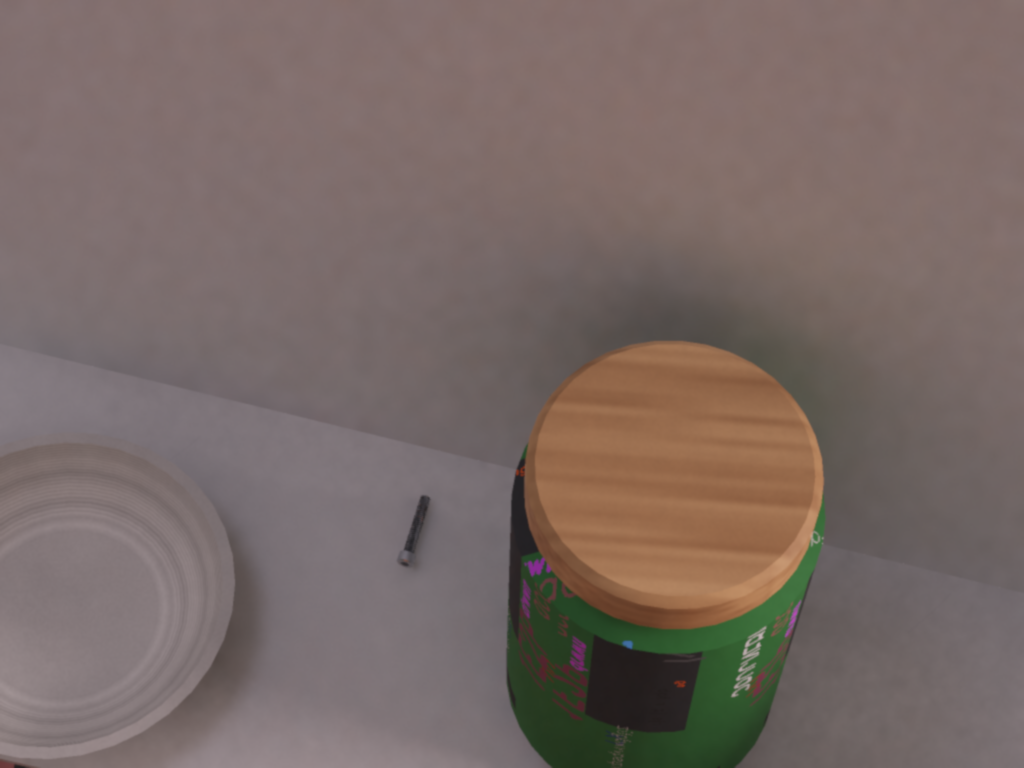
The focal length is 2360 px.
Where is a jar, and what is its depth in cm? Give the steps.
Position in the image: (659, 558)
Opposite edges: (510, 551), (816, 560)
Size in the image = √((816 - 510)² + (560 - 551)²) = 306 px
Physical size ≈ 6.6 cm
Distance = focal length · physical size / size in the image = 2360 · 6.6 / 306 = 50.9 cm
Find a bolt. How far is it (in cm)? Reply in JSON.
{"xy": [414, 534], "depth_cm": 62.3}
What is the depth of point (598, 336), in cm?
56.1
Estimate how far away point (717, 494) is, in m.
0.49
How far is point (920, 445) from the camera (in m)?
0.57
